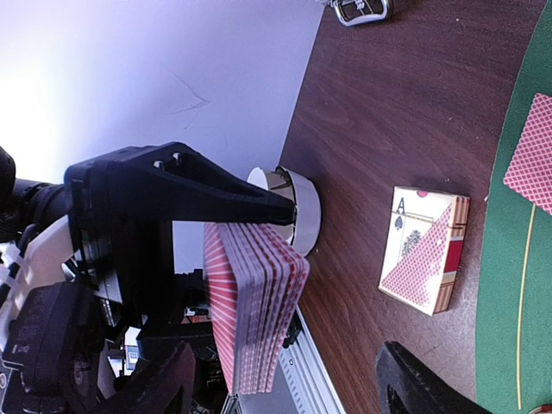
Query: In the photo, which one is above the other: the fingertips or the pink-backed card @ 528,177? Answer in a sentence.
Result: In the photo, the pink-backed card @ 528,177 is above the fingertips.
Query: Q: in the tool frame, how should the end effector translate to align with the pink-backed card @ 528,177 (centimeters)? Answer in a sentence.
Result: Shift 14.7 centimetres right and 4.9 centimetres up.
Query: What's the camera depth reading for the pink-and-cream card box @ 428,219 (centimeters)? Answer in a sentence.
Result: It's about 20.0 centimetres away.
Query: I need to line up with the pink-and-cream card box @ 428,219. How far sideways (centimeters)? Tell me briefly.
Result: Maybe 10.8 centimetres right.
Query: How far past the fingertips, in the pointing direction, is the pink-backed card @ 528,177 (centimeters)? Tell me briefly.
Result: Approx. 6.5 centimetres.
